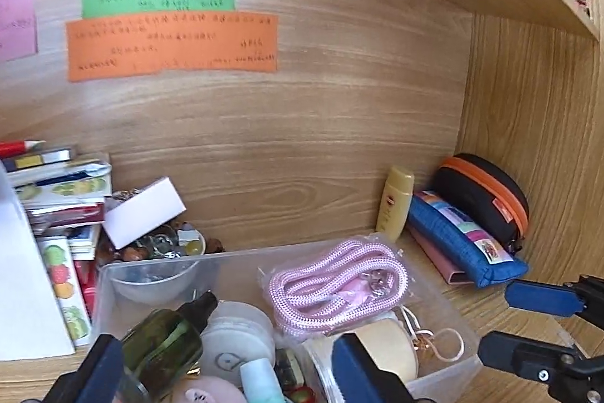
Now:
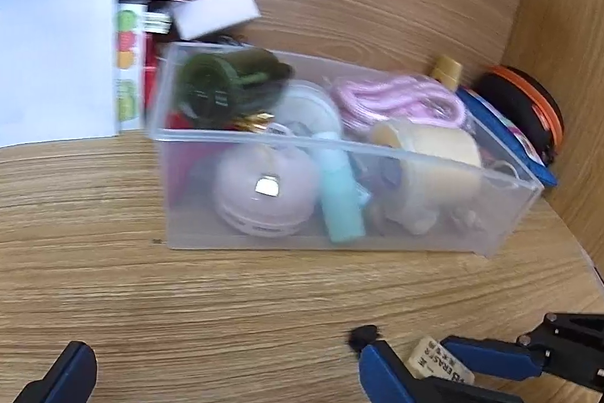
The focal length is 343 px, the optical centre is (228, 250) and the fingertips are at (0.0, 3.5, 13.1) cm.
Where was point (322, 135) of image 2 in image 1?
[250, 366]
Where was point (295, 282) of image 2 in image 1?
out of view
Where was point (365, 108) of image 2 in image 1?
[297, 311]
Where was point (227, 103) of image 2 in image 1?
[149, 392]
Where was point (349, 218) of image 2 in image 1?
out of view
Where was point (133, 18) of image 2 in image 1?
[60, 252]
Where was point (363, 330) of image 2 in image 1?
out of view
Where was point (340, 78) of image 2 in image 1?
[275, 269]
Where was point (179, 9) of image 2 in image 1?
[104, 221]
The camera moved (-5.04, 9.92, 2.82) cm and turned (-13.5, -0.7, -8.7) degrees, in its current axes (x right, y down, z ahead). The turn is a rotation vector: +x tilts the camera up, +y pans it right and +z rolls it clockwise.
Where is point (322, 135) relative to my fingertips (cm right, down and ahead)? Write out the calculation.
Match in image 1: (250, 366)
Lens distortion: too large to triangulate
Depth by eye: about 21.1 cm
Right of the camera: about 6.2 cm
Down from the camera: about -7.5 cm
Offset = (right, down, depth) - fingertips = (6.2, -7.5, 21.1) - (0.0, 3.5, 13.1) = (6.2, -11.0, 8.0) cm
Between the fingers? no
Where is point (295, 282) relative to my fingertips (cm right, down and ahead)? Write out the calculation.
Match in image 1: out of view, so can't triangulate
Depth by eye: about 18.3 cm
Right of the camera = (x - centre x) * depth / focal length = (295 - 228) * 18.3 / 343 = 3.6 cm
Down from the camera = (y - centre y) * depth / focal length = (282 - 250) * 18.3 / 343 = 1.7 cm
Offset = (right, down, depth) - fingertips = (3.6, 1.7, 18.3) - (0.0, 3.5, 13.1) = (3.6, -1.8, 5.2) cm
Between the fingers? no
